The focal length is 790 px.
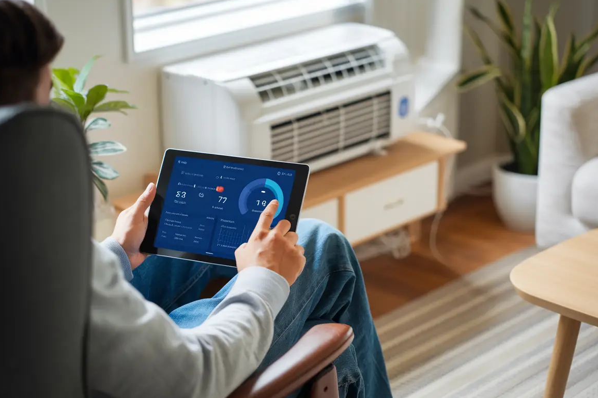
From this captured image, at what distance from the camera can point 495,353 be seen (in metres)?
2.11

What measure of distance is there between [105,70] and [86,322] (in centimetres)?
150

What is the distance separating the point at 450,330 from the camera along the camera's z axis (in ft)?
7.37

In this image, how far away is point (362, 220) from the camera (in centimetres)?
244

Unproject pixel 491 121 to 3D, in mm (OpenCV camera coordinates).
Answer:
(784, -316, 3237)

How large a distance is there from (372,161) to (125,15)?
2.87ft

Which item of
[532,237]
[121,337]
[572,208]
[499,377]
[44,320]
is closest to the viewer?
[44,320]

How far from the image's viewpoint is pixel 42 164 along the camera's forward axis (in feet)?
2.16

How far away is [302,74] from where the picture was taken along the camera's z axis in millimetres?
2306

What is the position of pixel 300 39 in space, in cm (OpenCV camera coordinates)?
(0, -51, 253)

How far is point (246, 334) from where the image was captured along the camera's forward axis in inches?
40.2

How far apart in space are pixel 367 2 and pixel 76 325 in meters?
2.14

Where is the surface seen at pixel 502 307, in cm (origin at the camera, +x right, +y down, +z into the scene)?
(61, 32, 237)

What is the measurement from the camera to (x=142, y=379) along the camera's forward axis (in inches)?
36.0

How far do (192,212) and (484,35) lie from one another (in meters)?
2.00

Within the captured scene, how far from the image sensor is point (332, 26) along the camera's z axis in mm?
2669

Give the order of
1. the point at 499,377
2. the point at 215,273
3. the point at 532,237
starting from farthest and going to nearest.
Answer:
the point at 532,237 → the point at 499,377 → the point at 215,273

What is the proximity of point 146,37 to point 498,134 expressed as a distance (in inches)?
64.3

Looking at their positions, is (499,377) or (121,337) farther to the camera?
(499,377)

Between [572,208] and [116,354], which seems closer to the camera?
[116,354]

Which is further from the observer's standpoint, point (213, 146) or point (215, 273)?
point (213, 146)

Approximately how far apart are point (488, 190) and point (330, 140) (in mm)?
1102

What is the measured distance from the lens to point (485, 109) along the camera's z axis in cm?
318
